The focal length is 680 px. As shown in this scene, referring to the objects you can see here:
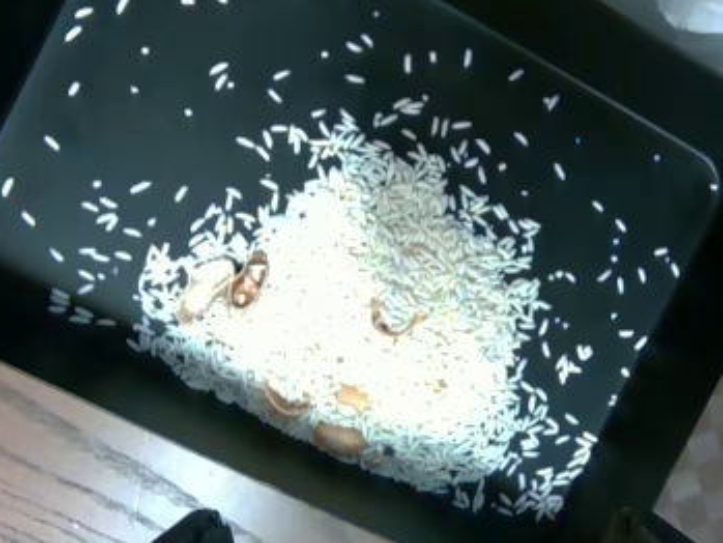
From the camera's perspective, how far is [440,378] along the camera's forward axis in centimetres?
25.1

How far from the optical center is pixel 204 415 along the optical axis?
0.24m

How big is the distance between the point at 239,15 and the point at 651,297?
0.612ft

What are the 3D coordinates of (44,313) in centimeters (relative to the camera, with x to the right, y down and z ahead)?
(-11.2, 1.6, 24.8)

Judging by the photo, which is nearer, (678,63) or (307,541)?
(678,63)

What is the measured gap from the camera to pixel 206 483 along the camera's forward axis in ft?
0.84

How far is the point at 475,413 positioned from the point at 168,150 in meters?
0.15

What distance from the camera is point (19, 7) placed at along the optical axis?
0.771ft

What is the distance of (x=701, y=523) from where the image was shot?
25.8 centimetres

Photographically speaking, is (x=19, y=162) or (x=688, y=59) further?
(x=19, y=162)

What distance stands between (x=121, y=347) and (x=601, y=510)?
0.615 ft

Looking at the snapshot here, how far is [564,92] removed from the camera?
252mm

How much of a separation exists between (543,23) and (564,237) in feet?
0.25

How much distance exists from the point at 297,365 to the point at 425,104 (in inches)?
4.21

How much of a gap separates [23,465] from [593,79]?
0.25 meters

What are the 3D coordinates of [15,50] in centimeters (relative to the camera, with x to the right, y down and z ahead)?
(-11.6, -7.4, 24.0)

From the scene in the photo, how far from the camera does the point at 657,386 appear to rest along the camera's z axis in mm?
246

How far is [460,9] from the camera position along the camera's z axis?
249mm

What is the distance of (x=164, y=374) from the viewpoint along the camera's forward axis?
248 mm

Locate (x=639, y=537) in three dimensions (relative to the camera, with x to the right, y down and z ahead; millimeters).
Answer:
(35, 33, 79)
